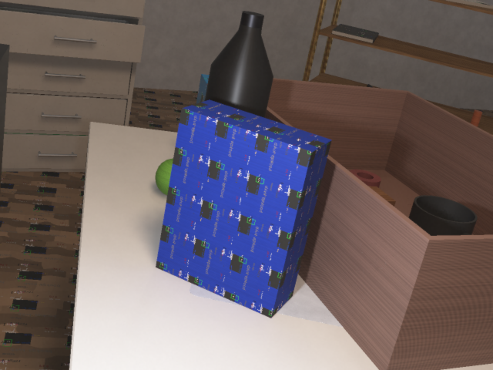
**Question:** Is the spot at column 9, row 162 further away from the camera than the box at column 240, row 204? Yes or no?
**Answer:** yes

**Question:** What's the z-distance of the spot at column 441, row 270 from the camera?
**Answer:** 0.72 metres

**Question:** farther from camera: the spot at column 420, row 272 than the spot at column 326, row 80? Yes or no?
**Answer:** no

